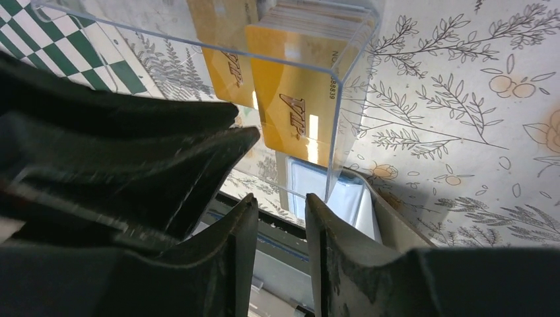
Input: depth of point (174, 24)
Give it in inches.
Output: 8.4 in
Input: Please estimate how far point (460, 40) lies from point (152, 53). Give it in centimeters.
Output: 23.3 cm
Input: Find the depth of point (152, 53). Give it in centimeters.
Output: 25.0 cm
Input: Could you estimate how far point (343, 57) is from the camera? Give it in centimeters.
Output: 12.4 cm
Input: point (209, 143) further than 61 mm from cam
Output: yes
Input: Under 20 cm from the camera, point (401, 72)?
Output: yes
